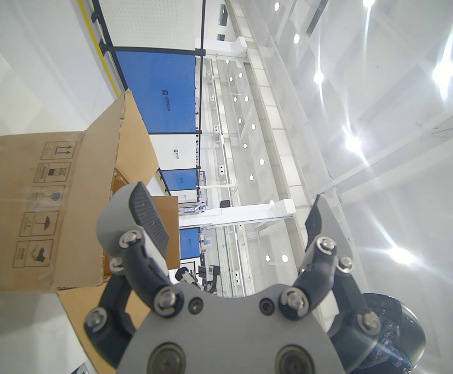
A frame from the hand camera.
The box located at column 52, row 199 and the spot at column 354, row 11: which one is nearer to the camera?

the box located at column 52, row 199

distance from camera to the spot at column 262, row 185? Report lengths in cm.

690.3cm

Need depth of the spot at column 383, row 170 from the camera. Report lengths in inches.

138.2in

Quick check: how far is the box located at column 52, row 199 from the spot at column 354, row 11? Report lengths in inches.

242.1in

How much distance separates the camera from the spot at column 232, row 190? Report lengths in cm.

808.5cm

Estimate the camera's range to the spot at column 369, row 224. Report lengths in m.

3.826m

